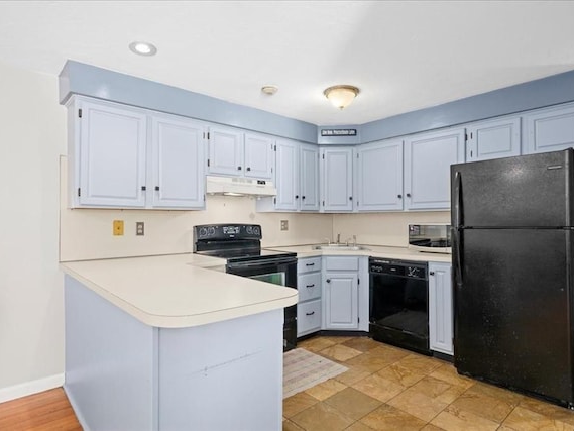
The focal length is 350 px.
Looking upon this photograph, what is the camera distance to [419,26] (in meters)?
2.02

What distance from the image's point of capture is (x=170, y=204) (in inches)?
115

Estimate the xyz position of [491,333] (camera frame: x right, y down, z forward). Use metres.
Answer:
(1.50, 0.86, 2.57)

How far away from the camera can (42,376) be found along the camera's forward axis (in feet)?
8.46

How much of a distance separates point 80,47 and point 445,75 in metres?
2.57

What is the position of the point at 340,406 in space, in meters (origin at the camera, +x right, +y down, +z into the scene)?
(0.36, 1.27, 2.34)

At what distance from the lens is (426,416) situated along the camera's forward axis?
2.21 metres

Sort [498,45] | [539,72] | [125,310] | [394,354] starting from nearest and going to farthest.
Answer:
[125,310], [498,45], [539,72], [394,354]

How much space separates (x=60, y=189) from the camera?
2654 mm

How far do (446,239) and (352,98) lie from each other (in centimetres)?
159

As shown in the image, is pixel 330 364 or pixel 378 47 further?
pixel 330 364

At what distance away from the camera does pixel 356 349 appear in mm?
3325

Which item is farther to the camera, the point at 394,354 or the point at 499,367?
the point at 394,354

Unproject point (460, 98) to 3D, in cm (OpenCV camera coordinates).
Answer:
(158, -107, 321)

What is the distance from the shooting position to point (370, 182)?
3959 mm

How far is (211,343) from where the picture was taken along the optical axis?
1338 millimetres

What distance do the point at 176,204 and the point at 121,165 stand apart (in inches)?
20.4

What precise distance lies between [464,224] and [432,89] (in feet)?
3.89

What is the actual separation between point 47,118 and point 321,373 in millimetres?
2849

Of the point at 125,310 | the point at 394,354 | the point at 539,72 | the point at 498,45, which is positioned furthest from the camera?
the point at 394,354

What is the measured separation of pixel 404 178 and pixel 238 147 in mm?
1733

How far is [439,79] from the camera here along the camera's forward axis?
9.08ft

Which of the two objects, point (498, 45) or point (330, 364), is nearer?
point (498, 45)
